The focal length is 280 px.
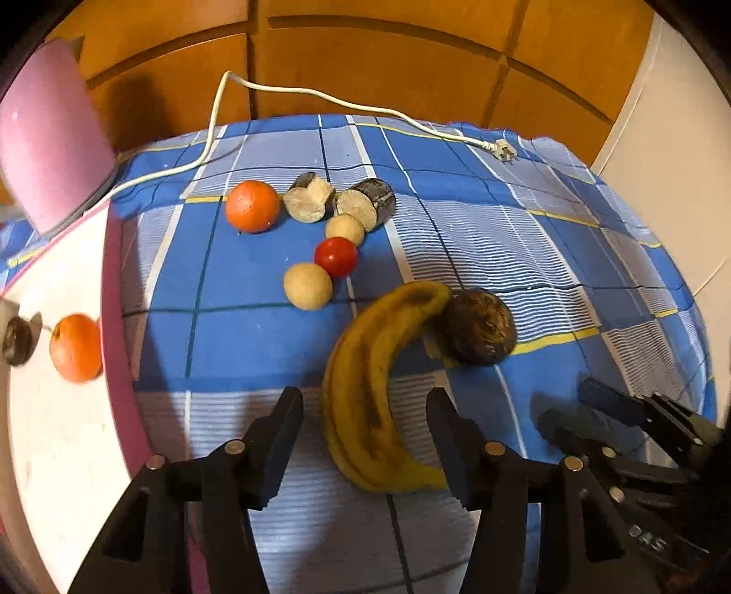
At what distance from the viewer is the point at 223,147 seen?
25.2 centimetres

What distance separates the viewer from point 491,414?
0.136 meters

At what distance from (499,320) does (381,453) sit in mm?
93

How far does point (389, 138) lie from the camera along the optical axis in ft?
0.951

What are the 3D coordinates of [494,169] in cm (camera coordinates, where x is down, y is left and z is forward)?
(-19.4, -17.1, 30.0)

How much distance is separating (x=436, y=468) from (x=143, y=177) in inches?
14.06

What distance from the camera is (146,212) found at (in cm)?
17.7

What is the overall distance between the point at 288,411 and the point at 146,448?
81mm

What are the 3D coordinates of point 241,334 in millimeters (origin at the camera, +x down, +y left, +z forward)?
(9, 66, 143)

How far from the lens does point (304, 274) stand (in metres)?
0.146

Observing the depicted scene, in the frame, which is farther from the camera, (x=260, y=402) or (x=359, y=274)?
(x=359, y=274)

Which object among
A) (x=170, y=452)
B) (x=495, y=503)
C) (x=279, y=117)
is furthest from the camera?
(x=279, y=117)

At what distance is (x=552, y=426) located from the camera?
121mm

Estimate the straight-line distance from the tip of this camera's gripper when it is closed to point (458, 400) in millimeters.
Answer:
53

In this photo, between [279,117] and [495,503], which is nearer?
[495,503]

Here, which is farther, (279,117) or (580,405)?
(279,117)

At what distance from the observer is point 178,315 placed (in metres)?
0.140

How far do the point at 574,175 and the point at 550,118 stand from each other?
128mm

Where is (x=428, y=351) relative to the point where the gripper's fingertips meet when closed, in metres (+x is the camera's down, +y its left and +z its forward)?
(-0.016, -0.037, 0.023)

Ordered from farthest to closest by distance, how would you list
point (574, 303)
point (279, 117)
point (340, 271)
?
point (279, 117), point (574, 303), point (340, 271)

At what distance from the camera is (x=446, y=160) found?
28.7 centimetres

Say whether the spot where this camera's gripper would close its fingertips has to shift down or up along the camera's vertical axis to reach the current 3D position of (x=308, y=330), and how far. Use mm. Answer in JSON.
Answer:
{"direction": "up", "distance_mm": 28}

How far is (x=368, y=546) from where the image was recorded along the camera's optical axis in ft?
0.307

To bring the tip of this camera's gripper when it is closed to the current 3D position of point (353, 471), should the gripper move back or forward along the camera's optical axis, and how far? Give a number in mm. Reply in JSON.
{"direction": "back", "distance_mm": 28}

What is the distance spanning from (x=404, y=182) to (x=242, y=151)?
0.588 ft

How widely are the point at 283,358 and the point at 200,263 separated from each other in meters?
0.092

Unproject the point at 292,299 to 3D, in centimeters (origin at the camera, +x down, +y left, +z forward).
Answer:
(-1.0, 3.8, 14.8)
